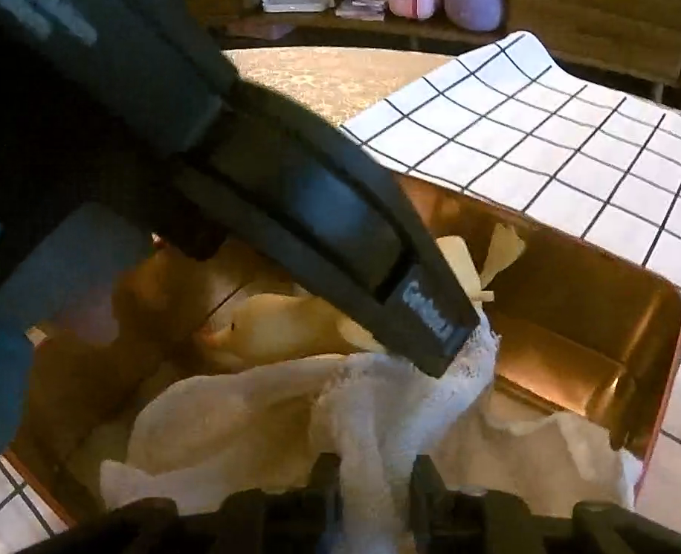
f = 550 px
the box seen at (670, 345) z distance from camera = 17 centimeters
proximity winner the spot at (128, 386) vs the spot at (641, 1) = the spot at (128, 386)
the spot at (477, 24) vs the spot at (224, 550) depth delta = 138 centimeters
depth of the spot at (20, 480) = 19 centimeters
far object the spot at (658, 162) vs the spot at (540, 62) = the spot at (540, 62)
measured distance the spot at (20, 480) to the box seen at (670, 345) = 26 centimeters
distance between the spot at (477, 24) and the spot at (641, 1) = 48 centimeters
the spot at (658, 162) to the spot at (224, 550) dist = 40 centimeters
